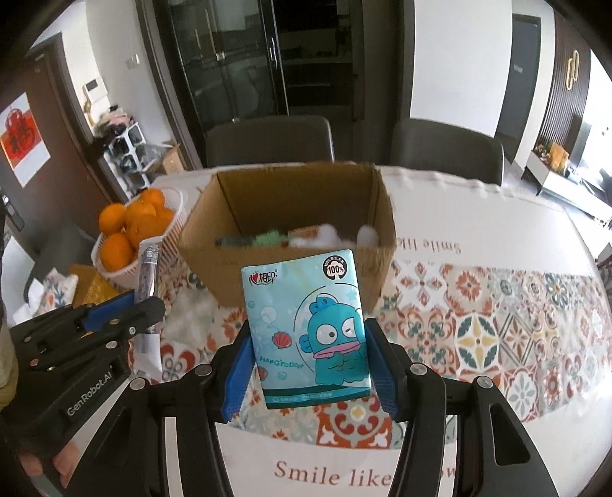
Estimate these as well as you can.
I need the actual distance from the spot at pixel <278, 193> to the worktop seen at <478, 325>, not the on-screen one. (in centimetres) 37.7 cm
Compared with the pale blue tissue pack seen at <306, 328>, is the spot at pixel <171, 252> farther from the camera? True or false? true
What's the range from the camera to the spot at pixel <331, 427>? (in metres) 0.242 m
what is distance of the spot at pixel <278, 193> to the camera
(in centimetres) 34.2 cm
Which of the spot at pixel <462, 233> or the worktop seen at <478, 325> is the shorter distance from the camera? the worktop seen at <478, 325>
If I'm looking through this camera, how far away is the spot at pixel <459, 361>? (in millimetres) 268 mm
